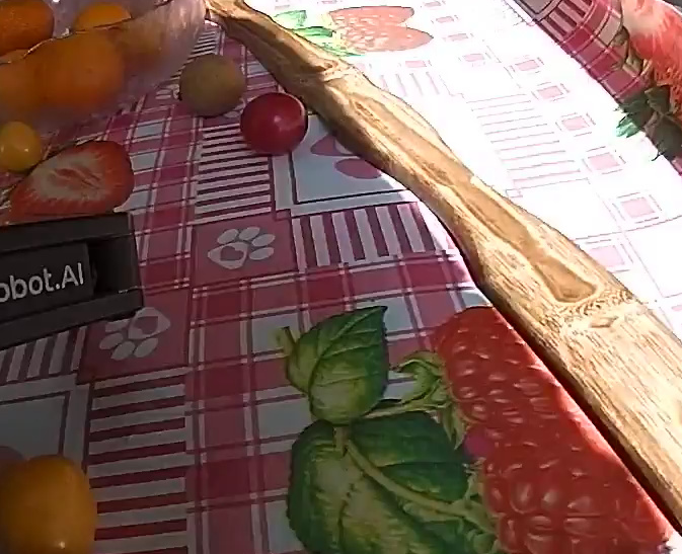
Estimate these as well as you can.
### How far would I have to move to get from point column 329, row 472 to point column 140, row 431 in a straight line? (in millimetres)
roughly 45 millimeters

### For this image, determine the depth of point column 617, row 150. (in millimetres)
roughly 199 millimeters

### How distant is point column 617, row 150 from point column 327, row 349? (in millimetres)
roughly 127 millimeters

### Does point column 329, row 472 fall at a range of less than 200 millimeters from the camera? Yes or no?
yes

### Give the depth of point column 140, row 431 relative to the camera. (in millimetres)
roughly 134 millimeters

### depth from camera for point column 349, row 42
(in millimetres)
roughly 291 millimeters

